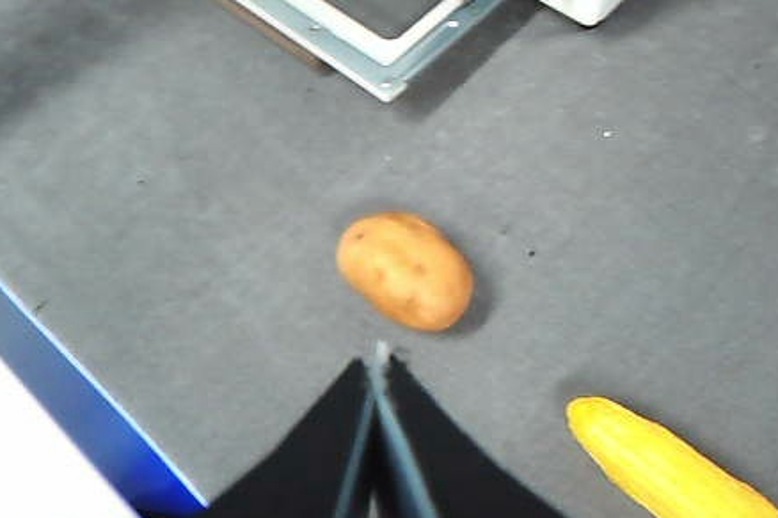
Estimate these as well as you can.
need width of the potato
A rough figure will do.
6 cm

What is the longest dimension of the potato?
[A] 9 cm [B] 4 cm
A

Calculate the distance from the potato at pixel <396, 259> to the corn at pixel <650, 463>.
[A] 5 cm [B] 18 cm [C] 10 cm
B

